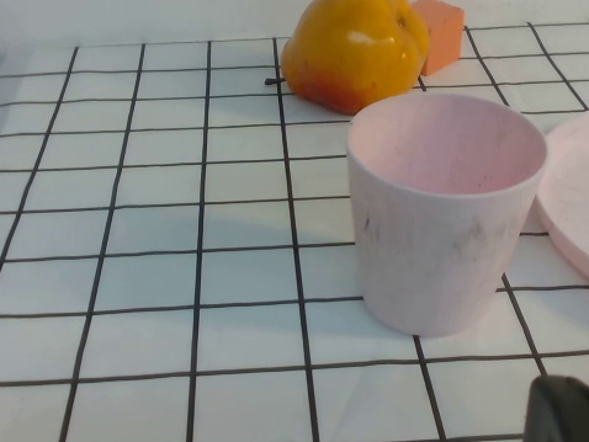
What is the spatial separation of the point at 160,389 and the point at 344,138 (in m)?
0.211

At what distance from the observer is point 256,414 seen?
11.62 inches

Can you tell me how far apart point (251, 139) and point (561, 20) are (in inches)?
11.16

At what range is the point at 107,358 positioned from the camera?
1.046ft

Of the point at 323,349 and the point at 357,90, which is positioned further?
the point at 357,90

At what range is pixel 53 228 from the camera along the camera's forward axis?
1.281ft

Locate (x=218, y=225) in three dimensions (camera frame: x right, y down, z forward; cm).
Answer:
(-4.0, 0.3, 39.1)

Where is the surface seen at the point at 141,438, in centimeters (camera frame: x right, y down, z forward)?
(-5.9, 8.4, 28.7)

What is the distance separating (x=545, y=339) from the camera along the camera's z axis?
325mm

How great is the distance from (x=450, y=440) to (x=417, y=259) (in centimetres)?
7.0

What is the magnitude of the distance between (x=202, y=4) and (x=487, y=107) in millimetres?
295

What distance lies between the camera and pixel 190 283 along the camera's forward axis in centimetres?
35.6

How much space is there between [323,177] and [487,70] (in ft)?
0.567

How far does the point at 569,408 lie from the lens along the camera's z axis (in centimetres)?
9.9

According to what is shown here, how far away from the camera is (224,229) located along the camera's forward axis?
15.26 inches

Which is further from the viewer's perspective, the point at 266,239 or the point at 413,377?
the point at 266,239

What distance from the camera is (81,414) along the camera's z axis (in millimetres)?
296

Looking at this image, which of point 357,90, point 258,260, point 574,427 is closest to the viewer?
point 574,427

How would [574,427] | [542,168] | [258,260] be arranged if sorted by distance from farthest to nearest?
[258,260] → [542,168] → [574,427]

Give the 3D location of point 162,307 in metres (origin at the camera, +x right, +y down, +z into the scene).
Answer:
(-0.061, 0.040, 0.343)

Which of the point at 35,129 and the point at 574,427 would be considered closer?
the point at 574,427

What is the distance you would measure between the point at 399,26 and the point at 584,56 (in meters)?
0.171

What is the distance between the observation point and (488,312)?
1.108 feet
